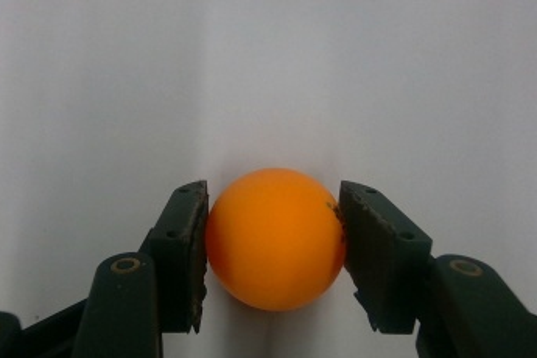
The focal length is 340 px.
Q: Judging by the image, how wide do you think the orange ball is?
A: ~0.033 meters
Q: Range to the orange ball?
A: ~0.073 meters
